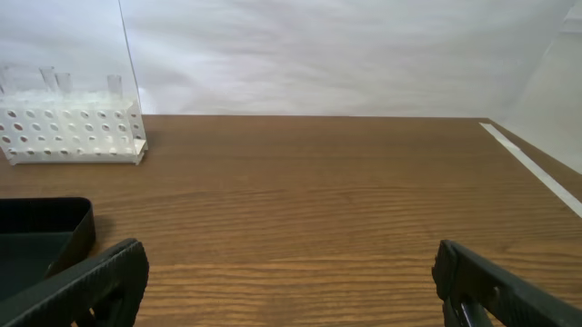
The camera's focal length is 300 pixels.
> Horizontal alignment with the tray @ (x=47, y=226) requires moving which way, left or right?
Left.
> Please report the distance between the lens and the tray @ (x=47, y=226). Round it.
13 inches.
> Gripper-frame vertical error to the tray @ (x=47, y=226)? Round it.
Down 5 inches.
